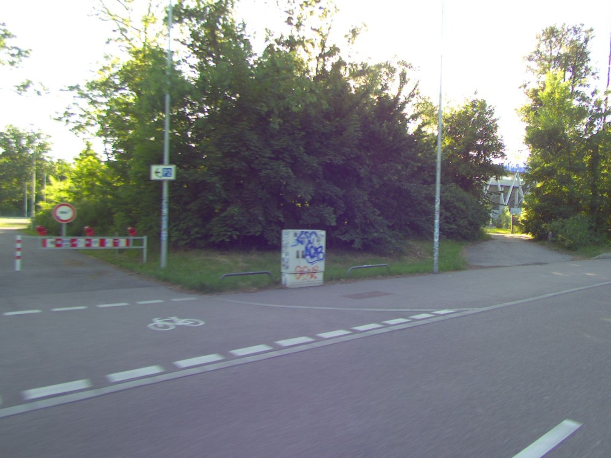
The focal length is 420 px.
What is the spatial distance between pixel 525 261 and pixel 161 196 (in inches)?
639

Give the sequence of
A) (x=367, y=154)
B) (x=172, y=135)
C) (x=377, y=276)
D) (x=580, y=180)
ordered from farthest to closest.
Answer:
(x=580, y=180) > (x=367, y=154) > (x=172, y=135) > (x=377, y=276)

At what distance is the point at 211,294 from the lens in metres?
9.74

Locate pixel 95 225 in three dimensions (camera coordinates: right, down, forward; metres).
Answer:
(-11.39, -0.17, 24.10)

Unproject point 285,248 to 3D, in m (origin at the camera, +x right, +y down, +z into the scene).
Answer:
(-0.51, 0.49, 11.06)

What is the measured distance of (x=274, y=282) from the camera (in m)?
11.0

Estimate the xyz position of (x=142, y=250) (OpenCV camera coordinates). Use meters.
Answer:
(-6.19, 0.79, 16.78)

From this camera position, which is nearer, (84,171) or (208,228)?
(208,228)

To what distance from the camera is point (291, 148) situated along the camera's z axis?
15677 mm

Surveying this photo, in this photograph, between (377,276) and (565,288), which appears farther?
(377,276)

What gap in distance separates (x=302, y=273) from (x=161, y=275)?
3.85 metres

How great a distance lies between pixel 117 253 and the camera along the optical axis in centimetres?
1825

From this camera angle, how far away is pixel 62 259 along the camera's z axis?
15.8 meters

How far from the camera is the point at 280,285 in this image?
10.9 m

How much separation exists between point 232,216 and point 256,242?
3.07 meters

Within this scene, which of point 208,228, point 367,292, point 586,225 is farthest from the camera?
point 586,225

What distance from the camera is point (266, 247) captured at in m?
17.6

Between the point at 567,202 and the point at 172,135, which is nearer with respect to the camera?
the point at 172,135

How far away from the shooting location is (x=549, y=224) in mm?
27981

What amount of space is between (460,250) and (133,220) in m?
16.2

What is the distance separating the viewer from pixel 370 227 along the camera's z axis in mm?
18665

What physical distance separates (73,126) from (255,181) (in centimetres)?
3555

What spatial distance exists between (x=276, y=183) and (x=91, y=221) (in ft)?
48.3
